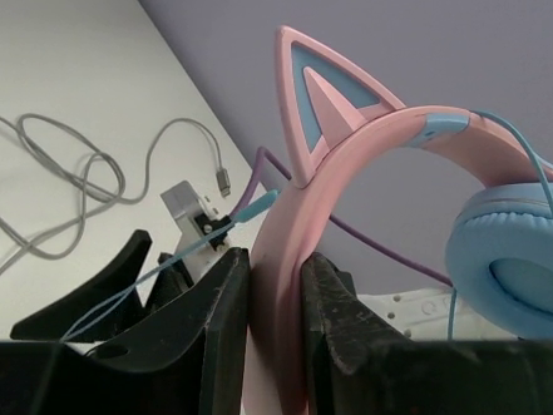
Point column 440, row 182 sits 31.4 inches from the camera.
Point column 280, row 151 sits 35.5 inches from the camera.
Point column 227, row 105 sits 36.1 inches from the camera.
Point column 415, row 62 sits 29.8 inches from the camera.
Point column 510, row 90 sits 28.1 inches from the camera.
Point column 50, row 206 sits 21.7 inches from the camera.
